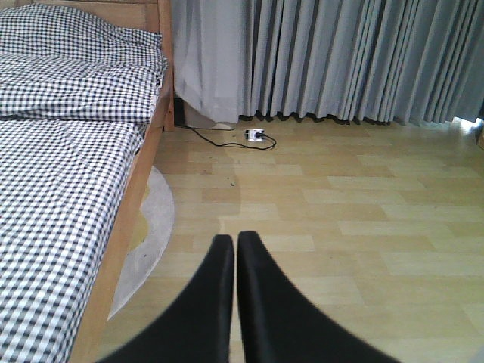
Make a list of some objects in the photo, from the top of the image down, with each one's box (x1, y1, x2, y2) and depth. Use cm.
wooden bed: [0, 0, 174, 363], 188.5 cm
gray curtain: [172, 0, 484, 123], 234.0 cm
checkered bedsheet: [0, 5, 166, 363], 124.3 cm
white power strip: [245, 129, 264, 142], 221.5 cm

